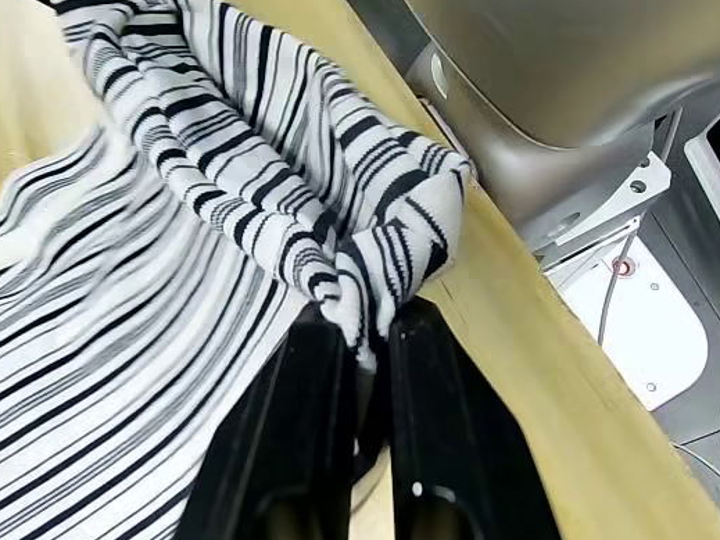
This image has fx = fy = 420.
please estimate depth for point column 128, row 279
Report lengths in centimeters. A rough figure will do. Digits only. 19
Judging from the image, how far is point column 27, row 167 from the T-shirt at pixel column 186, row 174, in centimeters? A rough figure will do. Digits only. 14
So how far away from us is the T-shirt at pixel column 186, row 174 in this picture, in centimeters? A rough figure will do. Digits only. 15
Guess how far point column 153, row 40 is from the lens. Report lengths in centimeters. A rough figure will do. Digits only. 16
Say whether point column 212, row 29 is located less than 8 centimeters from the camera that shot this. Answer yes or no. No.
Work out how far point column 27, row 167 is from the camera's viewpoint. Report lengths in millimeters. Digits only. 230
